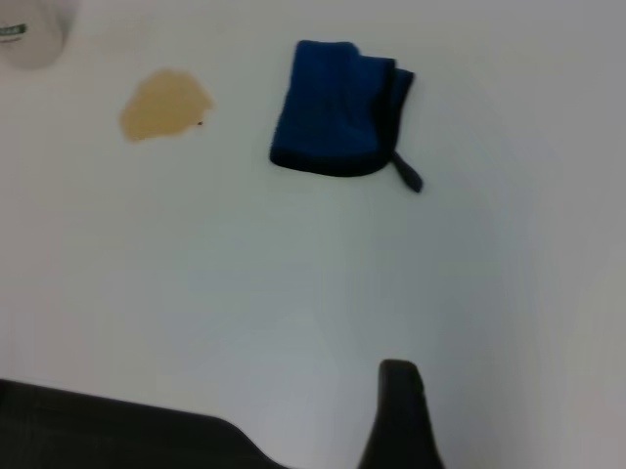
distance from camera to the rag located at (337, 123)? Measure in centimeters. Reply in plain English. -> From the lens, the rag located at (337, 123) is about 51.4 cm away.
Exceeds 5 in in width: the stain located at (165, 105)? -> No
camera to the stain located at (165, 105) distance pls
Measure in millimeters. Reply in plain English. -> From the viewpoint of this photo, the stain located at (165, 105) is 538 mm away.
